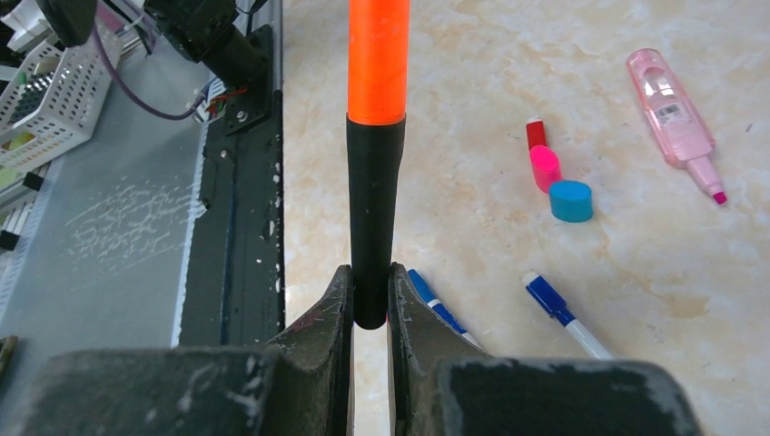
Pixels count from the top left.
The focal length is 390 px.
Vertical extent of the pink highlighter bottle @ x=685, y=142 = 30 millimeters
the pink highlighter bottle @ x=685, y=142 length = 114 millimeters
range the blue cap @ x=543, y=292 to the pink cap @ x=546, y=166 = 84 millimeters
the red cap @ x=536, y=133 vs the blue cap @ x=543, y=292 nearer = the blue cap
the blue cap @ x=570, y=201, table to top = 30 millimeters
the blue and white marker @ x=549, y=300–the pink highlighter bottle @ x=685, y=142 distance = 134 millimeters
